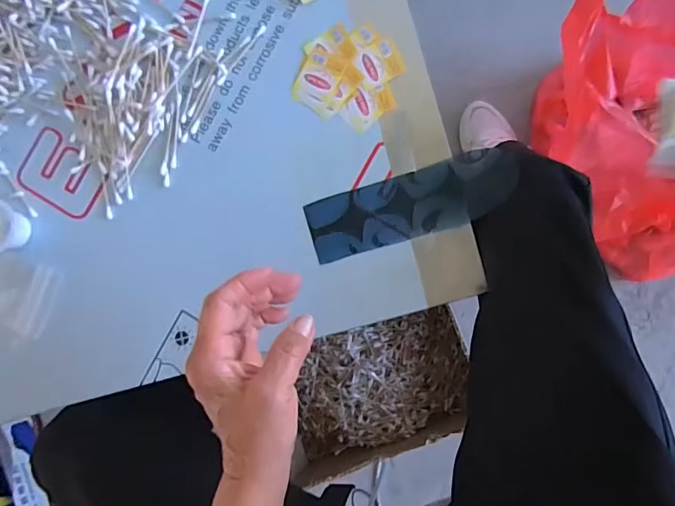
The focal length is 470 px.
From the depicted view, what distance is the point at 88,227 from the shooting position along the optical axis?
50.3cm

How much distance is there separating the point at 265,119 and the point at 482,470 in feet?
1.24

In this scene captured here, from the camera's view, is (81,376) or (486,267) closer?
(486,267)

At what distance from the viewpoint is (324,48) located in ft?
1.50

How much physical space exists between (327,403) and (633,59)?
760 mm

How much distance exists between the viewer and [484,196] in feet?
1.32

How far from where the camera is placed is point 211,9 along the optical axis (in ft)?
1.59

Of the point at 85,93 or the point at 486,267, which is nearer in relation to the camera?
the point at 486,267

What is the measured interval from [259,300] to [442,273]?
17.1cm

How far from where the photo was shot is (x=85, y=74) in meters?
0.51

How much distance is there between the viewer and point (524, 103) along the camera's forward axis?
0.85 metres

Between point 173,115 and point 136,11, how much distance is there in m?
0.12

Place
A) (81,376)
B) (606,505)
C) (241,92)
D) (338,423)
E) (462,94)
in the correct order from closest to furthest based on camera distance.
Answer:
(606,505), (241,92), (81,376), (338,423), (462,94)

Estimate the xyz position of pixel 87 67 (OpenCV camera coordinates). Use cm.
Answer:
(-24.3, -18.3, 50.6)

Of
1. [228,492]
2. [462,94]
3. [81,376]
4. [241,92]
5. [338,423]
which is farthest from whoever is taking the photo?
[462,94]

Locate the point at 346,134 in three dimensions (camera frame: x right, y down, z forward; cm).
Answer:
(1.1, -11.1, 44.7)

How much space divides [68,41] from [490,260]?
0.47 meters

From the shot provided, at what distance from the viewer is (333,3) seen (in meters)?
0.46

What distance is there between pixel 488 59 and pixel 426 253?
663 millimetres

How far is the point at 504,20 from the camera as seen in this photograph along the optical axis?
2.958 ft

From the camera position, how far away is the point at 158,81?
48.4cm

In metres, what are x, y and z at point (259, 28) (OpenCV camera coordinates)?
(-0.073, -0.219, 0.476)

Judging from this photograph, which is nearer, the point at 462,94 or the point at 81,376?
the point at 81,376
